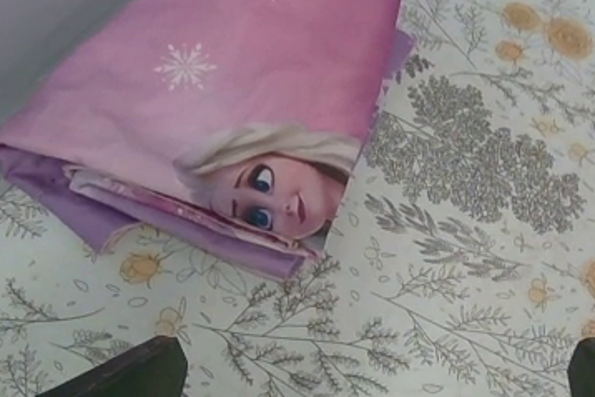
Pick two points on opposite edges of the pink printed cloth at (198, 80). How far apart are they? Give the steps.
Physical size ≈ 16.7 cm
Edge pixels: (93, 35), (359, 149)
Size in pixels = √((359 − 93)² + (149 − 35)²) = 289 px
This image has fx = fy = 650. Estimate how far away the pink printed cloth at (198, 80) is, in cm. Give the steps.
Distance = focal length × physical size ÷ size in pixels = 650 × 16.7 ÷ 289 = 37.6 cm
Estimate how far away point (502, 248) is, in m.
0.409
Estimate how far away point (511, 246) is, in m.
0.411
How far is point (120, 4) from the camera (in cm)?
43.2
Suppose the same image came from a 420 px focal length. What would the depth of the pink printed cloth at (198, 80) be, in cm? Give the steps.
Distance = focal length × physical size ÷ size in pixels = 420 × 16.7 ÷ 289 = 24.3 cm
